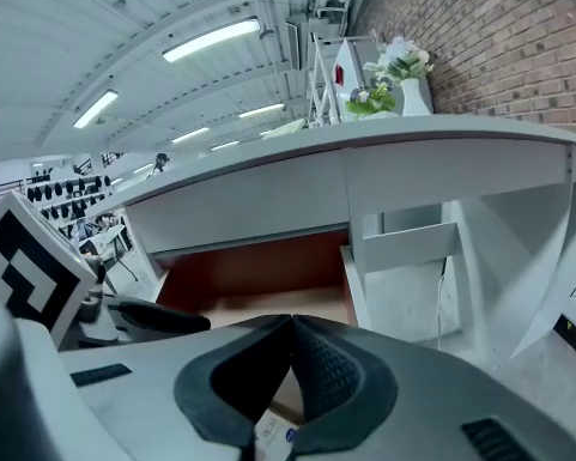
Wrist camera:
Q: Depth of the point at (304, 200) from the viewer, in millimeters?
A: ~201 mm
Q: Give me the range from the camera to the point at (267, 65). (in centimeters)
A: ~274.3 cm
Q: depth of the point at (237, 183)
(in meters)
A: ~0.196 m
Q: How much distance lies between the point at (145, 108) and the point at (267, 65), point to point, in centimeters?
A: ~277.9 cm
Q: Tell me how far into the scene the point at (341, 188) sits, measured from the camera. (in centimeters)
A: ~19.2 cm
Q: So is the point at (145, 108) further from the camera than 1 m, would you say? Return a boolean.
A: true
